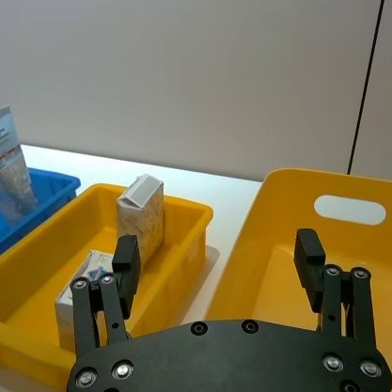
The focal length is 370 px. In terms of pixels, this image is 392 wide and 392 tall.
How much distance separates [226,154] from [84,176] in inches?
10.23

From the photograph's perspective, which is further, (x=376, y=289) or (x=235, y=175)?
(x=235, y=175)

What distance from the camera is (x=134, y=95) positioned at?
0.65 metres

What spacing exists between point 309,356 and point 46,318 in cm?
36.0

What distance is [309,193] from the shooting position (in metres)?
0.45

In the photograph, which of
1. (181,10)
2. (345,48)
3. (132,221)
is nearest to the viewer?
(132,221)

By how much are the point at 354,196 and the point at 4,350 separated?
1.296ft

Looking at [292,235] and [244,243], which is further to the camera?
[292,235]

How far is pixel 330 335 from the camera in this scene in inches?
4.59

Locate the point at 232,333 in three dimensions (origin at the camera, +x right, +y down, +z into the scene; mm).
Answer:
(12, 44, 120)

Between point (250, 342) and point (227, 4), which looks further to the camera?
point (227, 4)

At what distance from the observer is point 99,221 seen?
0.52 meters

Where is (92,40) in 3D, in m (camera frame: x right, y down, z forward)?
(-0.175, -0.264, 0.618)

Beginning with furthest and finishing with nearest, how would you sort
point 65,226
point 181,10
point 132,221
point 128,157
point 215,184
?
point 128,157 → point 215,184 → point 181,10 → point 65,226 → point 132,221

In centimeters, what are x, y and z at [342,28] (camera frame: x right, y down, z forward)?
(19.8, -22.7, 48.7)

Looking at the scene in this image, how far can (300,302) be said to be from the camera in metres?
0.42

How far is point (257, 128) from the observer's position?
1.999 feet

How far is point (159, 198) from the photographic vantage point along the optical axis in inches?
17.56

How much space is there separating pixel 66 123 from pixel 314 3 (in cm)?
50.0

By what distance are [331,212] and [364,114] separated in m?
0.15

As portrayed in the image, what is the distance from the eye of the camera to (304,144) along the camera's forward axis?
0.60 metres

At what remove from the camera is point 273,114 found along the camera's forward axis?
58.7cm

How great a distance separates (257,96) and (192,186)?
18.6cm
